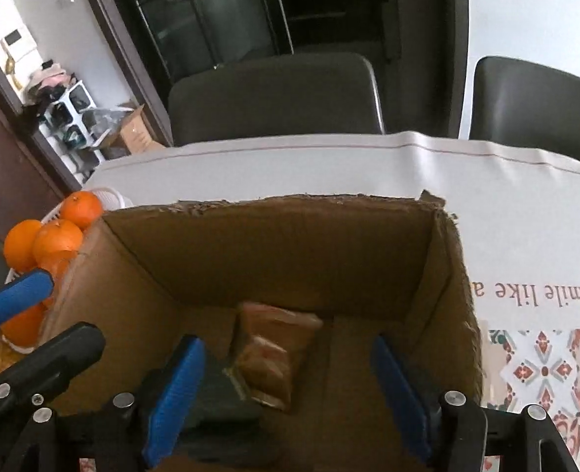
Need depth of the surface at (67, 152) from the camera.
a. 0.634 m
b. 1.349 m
b
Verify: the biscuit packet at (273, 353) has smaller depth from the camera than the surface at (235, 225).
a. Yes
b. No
b
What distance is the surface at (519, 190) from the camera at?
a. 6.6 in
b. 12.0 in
b
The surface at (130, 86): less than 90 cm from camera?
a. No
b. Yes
a
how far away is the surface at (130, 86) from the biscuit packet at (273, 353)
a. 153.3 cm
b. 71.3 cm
a
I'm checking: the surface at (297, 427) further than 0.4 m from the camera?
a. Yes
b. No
b
